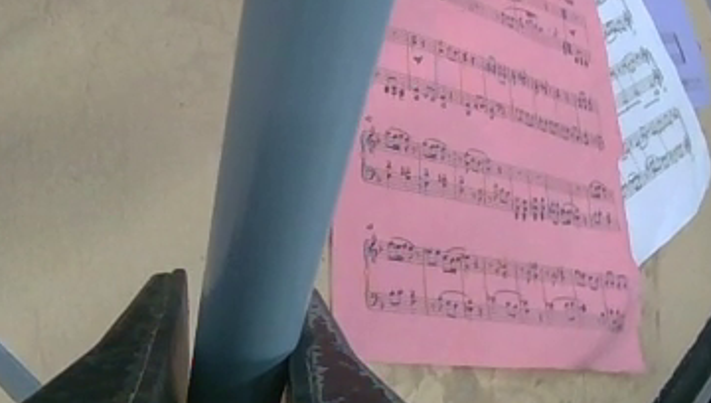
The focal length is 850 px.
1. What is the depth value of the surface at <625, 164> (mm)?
500 millimetres
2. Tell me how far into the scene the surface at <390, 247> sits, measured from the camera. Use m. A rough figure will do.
0.36 metres
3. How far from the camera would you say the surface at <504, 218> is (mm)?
414 millimetres
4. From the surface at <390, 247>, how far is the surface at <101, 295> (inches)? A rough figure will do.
5 inches
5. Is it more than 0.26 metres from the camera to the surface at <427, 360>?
Yes
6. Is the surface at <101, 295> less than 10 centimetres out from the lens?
No
